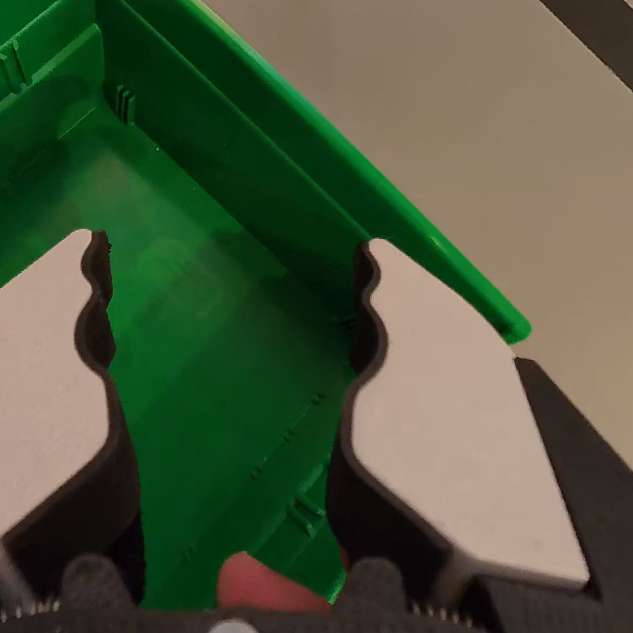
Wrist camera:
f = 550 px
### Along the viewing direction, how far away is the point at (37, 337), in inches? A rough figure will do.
The point at (37, 337) sits about 3in away.

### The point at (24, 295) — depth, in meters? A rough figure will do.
I'd estimate 0.09m.

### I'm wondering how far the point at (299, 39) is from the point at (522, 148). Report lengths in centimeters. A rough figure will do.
approx 14cm

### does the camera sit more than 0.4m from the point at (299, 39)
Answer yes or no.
no

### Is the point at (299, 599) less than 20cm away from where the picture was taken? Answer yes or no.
yes

